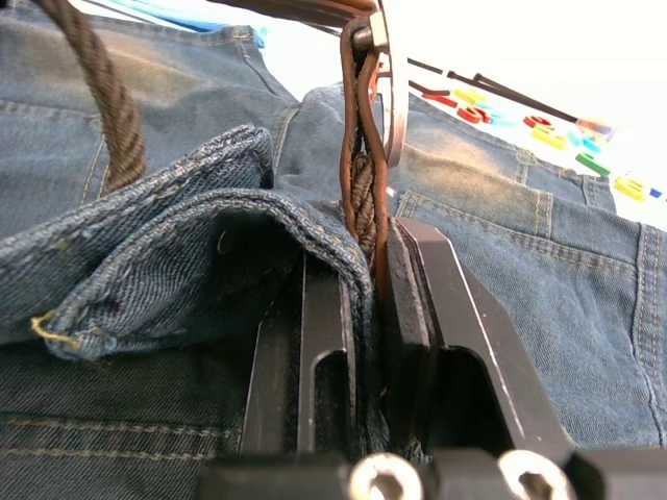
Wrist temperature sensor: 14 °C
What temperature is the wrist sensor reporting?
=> 14 °C
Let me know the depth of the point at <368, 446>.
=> About 6.8 cm.
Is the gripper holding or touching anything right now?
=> Yes, its jaws are around a fold of blue fabric with a brown strap attached.
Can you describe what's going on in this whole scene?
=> A dark gripper is reaching in over a blue denim item with stitched seams, which looks like a bag or a piece of clothing. Brown straps, a twisted cord and a shiny metal ring are attached or close to it. Small, brightly coloured pieces are scattered on a white surface in the background.
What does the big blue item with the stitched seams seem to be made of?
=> It seems to be made of denim fabric.
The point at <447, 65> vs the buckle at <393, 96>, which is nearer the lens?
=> The buckle at <393, 96>.
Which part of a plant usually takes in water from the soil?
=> The roots
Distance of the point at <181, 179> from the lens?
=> About 6.9 cm.
